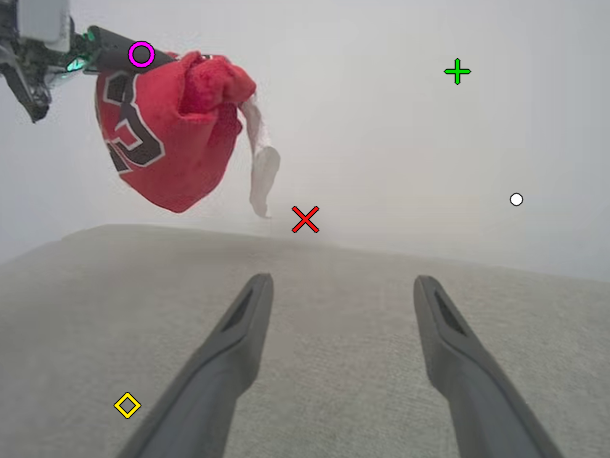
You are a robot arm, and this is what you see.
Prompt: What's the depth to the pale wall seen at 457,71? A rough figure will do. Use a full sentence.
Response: In camera coordinates, the pale wall seen at 457,71 has a depth of 47 centimetres.

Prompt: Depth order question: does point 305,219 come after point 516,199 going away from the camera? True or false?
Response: true

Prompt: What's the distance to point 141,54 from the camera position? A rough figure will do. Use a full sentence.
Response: From where the picture was taken, point 141,54 is about 29 centimetres away.

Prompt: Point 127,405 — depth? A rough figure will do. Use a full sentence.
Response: Looking through the camera, point 127,405 is about 25 centimetres away.

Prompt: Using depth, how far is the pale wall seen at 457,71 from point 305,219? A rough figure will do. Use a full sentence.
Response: Measured in 3D, the distance from the pale wall seen at 457,71 to point 305,219 is 36 centimetres.

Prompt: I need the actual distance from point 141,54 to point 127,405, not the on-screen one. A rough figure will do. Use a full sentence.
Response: Going straight from point 141,54 to point 127,405 covers 26 centimetres.

